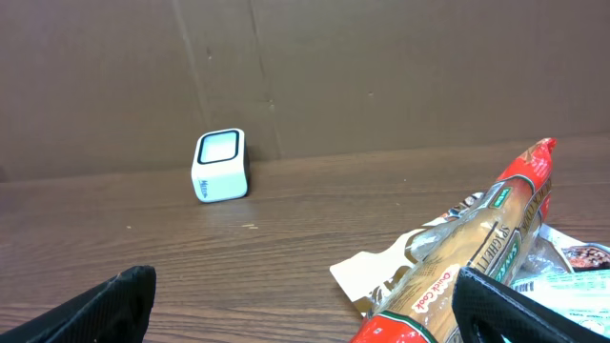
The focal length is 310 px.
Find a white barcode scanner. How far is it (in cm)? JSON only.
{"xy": [221, 161], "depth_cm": 53.1}
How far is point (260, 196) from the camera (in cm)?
53.4
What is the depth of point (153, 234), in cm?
47.4
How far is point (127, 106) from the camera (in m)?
0.677
